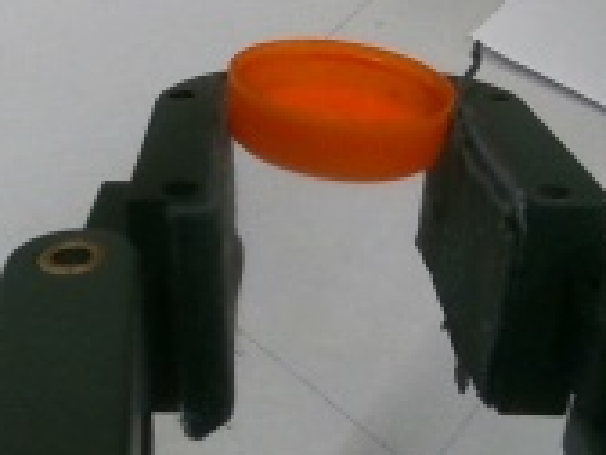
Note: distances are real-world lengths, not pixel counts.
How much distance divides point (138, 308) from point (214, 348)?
0.55 inches

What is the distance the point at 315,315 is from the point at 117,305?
107mm

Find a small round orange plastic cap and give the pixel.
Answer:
[337,110]

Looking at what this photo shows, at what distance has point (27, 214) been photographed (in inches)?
7.56

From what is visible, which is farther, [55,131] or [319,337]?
[55,131]

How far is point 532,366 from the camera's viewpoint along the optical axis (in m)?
0.085

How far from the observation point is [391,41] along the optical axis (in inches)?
8.59

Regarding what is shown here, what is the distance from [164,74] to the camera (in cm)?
21.6

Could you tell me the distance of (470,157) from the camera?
90 millimetres

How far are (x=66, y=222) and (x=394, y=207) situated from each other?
8.0 cm

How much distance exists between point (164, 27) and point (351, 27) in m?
0.055

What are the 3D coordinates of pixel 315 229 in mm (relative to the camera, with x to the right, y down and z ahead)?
(3, 0, 185)

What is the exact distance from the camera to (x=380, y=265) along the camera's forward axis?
179 mm

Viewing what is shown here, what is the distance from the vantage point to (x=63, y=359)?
0.062 metres

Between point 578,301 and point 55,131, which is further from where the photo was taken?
point 55,131

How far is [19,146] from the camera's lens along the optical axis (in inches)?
8.05

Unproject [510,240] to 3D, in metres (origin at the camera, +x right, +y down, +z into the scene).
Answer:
(0.021, 0.001, 0.080)

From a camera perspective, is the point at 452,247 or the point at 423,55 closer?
the point at 452,247
